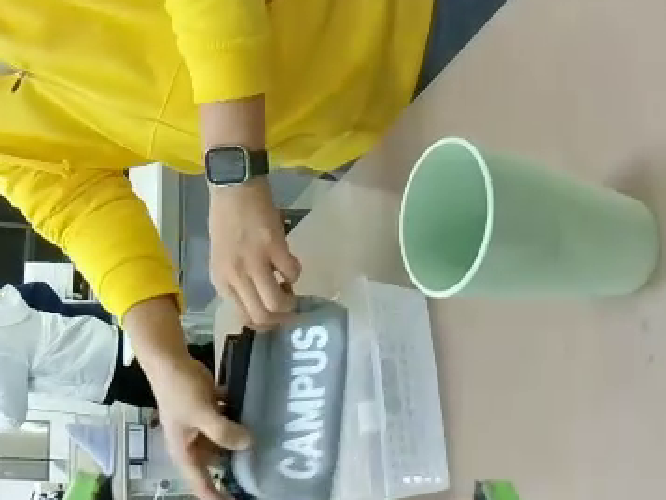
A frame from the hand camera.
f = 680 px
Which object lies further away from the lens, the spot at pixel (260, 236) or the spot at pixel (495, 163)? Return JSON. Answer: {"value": "spot at pixel (260, 236)"}
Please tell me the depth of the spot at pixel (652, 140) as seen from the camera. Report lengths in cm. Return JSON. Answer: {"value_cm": 42.0}
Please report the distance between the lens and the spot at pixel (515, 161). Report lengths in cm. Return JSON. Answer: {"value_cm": 36.2}
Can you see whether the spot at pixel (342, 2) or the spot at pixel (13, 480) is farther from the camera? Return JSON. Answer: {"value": "spot at pixel (13, 480)"}
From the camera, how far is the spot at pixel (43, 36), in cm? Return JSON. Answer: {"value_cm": 62.8}
